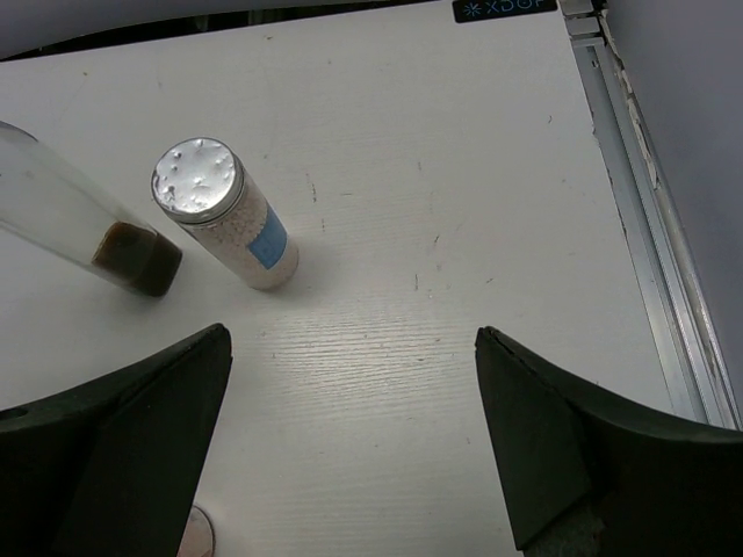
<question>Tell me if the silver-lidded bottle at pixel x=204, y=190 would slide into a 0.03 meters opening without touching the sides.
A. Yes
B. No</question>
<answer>B. No</answer>
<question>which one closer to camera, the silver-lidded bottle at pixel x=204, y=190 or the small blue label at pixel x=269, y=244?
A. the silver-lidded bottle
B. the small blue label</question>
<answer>A. the silver-lidded bottle</answer>
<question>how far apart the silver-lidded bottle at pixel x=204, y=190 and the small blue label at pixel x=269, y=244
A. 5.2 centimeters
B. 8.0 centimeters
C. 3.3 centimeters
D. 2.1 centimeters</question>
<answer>B. 8.0 centimeters</answer>
